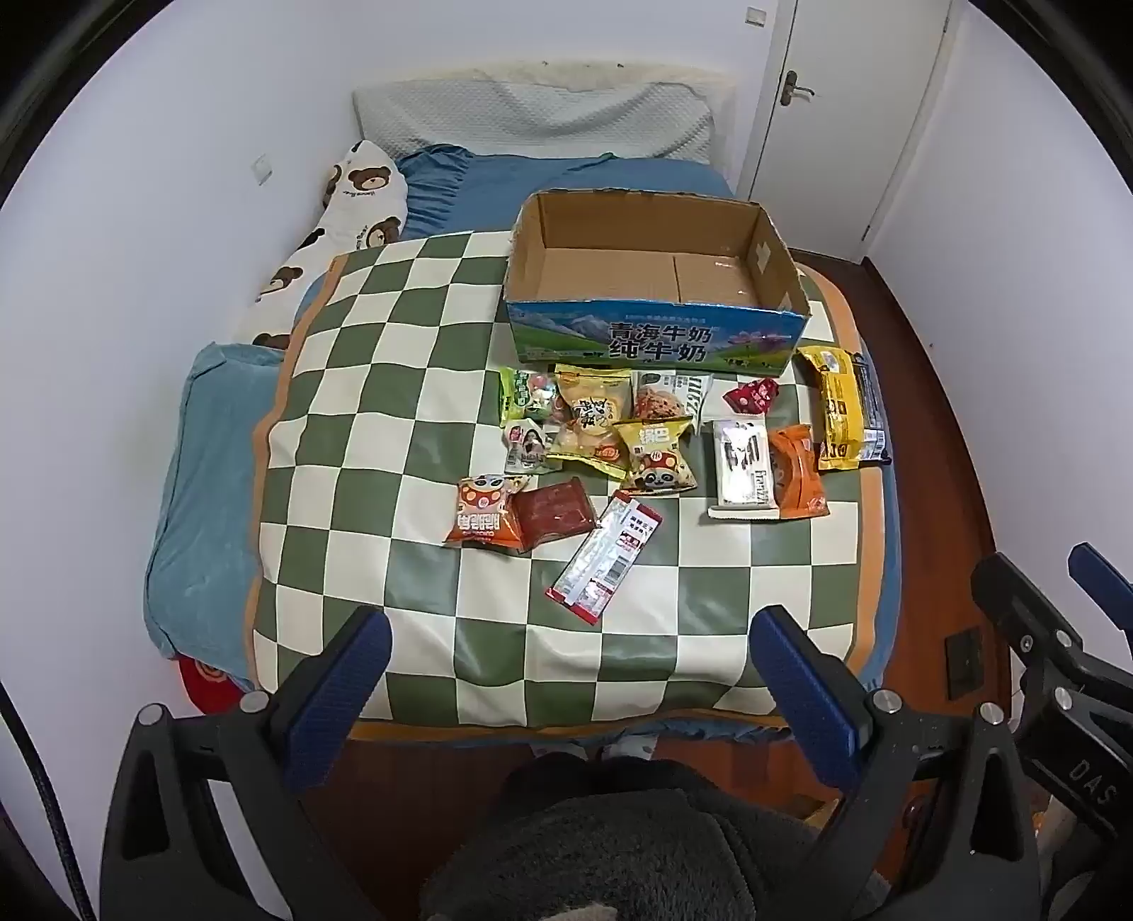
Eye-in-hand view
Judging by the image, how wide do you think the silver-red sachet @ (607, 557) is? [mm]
Around 52 mm

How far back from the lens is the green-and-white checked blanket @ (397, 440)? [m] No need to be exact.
Around 0.47 m

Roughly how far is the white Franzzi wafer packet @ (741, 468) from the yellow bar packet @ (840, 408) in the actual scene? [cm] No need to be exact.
Around 16 cm

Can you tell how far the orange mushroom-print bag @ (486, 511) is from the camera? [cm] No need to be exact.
Around 43 cm

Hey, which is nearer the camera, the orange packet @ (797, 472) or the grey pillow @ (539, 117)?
The orange packet

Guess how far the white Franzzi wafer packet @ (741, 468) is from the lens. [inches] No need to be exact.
Around 17 in

